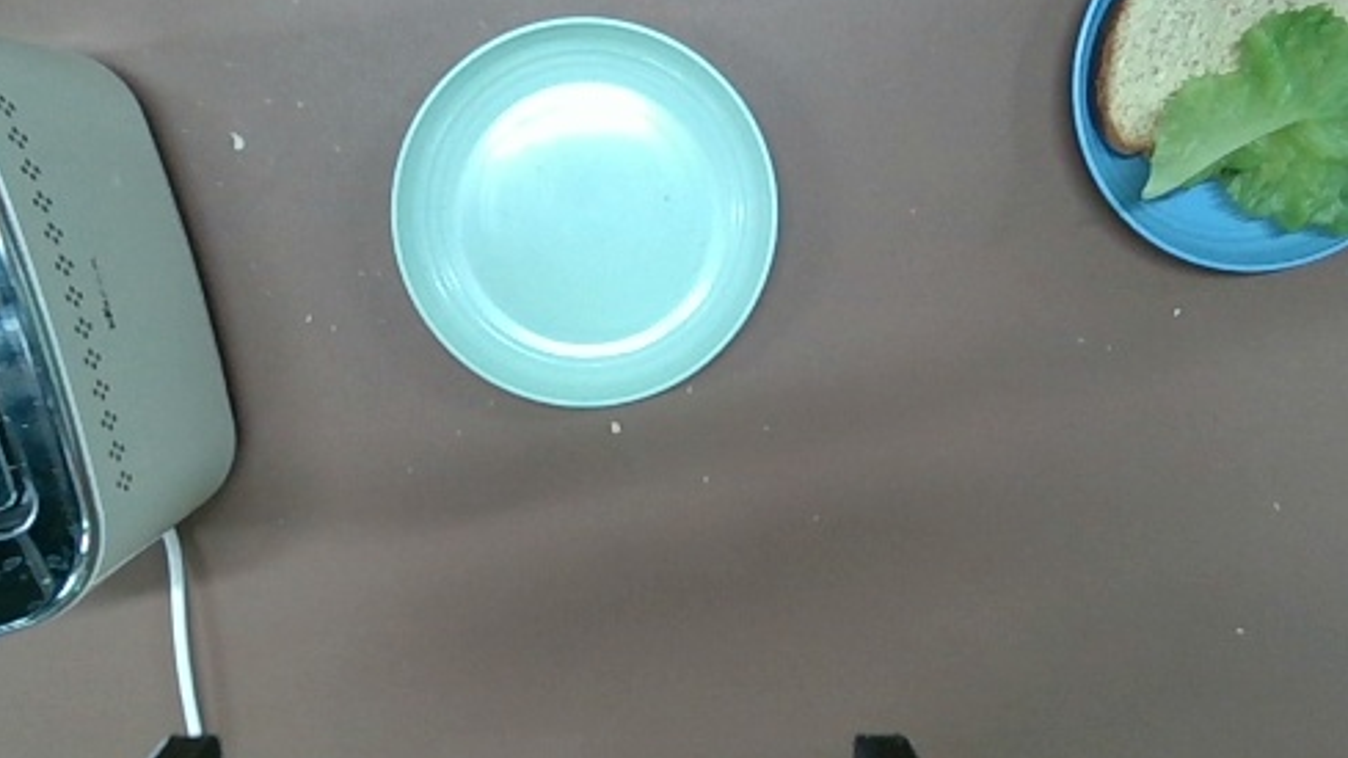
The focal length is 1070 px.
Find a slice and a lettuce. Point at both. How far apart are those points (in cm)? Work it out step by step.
Slice: at (1181, 23), depth: about 53.7 cm
Lettuce: at (1308, 133), depth: about 52.0 cm
Offset across the image: about 8.0 cm
Depth offset = 53.7 - 52.0 = 1.7 cm
Straight-line distance = sqrt(offset across the image^2 + depth offset^2) = sqrt(8.0^2 + 1.7^2) = 8.2 cm
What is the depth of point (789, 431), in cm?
59.2
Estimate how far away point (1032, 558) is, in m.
0.60
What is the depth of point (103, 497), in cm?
42.9
